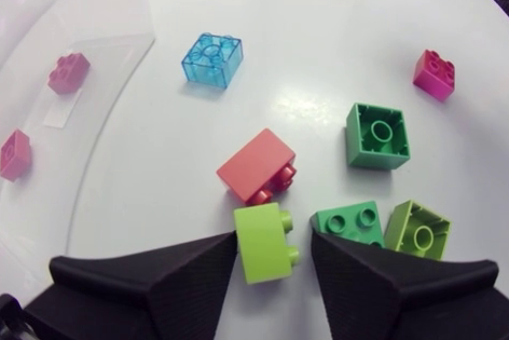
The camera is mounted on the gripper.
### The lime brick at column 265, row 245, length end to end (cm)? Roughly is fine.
3 centimetres

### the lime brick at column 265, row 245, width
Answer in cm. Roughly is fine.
2 centimetres

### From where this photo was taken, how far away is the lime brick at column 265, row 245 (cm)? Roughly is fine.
10 centimetres

